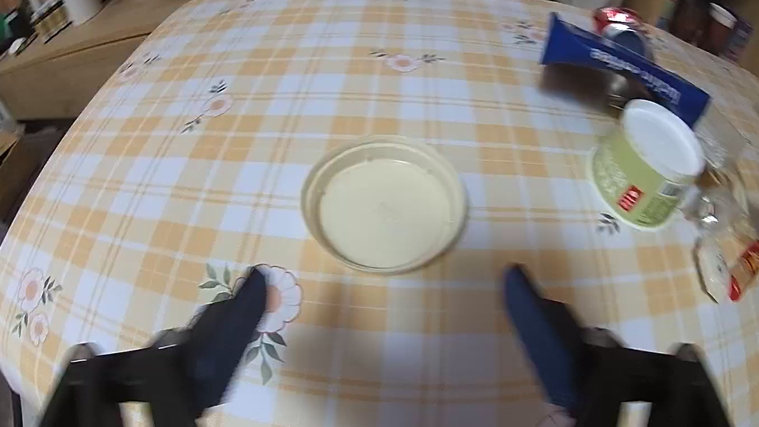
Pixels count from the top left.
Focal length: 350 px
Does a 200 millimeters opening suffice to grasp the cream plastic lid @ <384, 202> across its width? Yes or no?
yes
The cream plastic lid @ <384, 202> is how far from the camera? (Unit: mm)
The camera is separated from the cream plastic lid @ <384, 202> by 206 millimeters.
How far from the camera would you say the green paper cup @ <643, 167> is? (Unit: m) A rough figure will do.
The range from the camera to the green paper cup @ <643, 167> is 0.17 meters.
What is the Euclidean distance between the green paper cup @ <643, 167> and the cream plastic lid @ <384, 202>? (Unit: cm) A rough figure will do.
distance from the green paper cup @ <643, 167> to the cream plastic lid @ <384, 202> is roughly 17 centimeters
